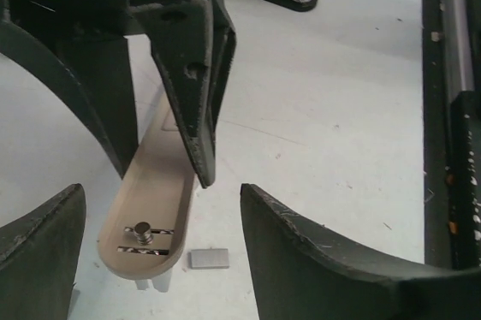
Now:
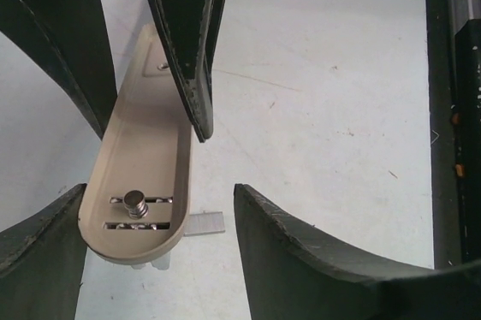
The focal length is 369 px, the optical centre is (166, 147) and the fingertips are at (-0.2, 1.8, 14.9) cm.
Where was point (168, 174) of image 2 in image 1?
[172, 211]
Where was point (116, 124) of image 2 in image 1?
[135, 169]
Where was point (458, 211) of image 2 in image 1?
[451, 266]
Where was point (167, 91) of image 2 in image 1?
[179, 144]
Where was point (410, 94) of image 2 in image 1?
[406, 154]
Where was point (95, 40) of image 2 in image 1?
[123, 100]
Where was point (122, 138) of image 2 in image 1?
[139, 180]
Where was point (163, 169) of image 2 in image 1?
[168, 208]
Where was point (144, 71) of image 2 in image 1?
[163, 126]
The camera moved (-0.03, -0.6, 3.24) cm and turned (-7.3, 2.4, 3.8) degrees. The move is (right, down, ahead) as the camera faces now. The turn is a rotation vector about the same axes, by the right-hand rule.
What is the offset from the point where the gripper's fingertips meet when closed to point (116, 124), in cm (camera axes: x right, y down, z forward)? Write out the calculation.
Match in image 1: (135, 169)
Lens distortion: small
Corrected for the turn = (135, 169) rotated by (7.3, -2.4, -3.8) degrees = (119, 124)
Shift in x = 119 - 116 = 3 px, too small to triangulate
Estimated depth ~ 15.9 cm
Right of the camera = (x - centre x) * depth / focal length = (116 - 166) * 15.9 / 369 = -2.2 cm
Down from the camera = (y - centre y) * depth / focal length = (124 - 147) * 15.9 / 369 = -1.0 cm
From the fingertips = (right, down, depth) - fingertips = (-2.2, -1.0, 15.9) - (-0.2, 1.8, 14.9) = (-2.0, -2.8, 1.0) cm
Is that point where the fingertips would close? no
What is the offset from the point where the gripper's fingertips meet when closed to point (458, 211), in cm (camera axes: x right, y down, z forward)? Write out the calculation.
Match in image 1: (451, 266)
Lens distortion: small
Corrected for the turn = (451, 266) rotated by (7.3, -2.4, -3.8) degrees = (425, 196)
Shift in x = 425 - 458 = -33 px
Pixels from centre = 425 - 166 = 259 px
Depth = (focal length * move right - pixels from centre * move ahead) / shift = (369 * (-0.03) - 259 * 3.24) / (-33) = (-11.07 - 839.16) / (-33) = -850.23 / (-33) = 25.8 cm
Right of the camera ~ 20.7 cm
Down from the camera ~ 4.5 cm
From the fingertips = (right, down, depth) - fingertips = (20.7, 4.5, 25.8) - (-0.2, 1.8, 14.9) = (20.9, 2.7, 10.9) cm
Is that point where the fingertips would close? no
